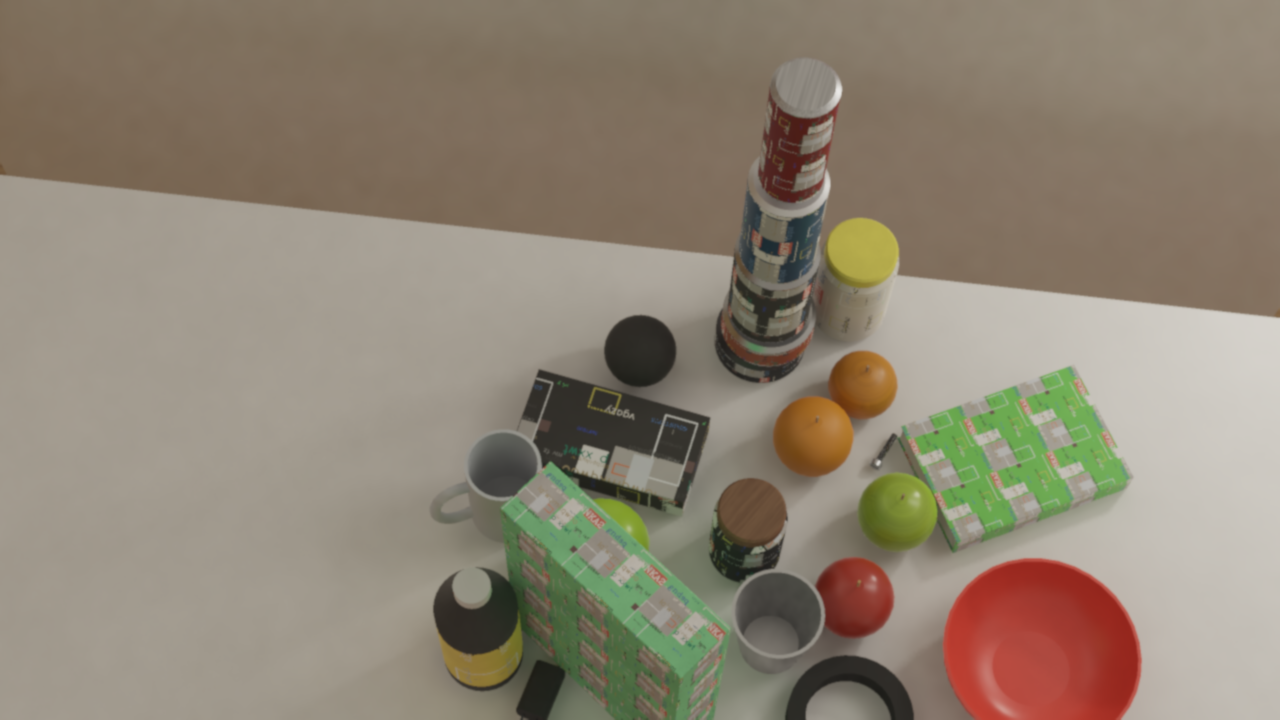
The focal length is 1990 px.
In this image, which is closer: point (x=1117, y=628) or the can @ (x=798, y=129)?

The can @ (x=798, y=129)

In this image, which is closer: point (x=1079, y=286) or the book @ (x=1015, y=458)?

The book @ (x=1015, y=458)

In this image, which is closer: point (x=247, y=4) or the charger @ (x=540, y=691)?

The charger @ (x=540, y=691)

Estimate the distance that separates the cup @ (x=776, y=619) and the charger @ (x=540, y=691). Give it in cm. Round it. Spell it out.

Twenty-two centimetres

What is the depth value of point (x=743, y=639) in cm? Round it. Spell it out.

One hundred sixty-five centimetres

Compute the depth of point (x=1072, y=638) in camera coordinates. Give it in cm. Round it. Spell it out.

One hundred seventy-four centimetres

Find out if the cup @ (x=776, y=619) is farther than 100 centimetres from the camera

Yes

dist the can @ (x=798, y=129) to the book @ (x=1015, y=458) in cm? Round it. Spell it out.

Forty-six centimetres

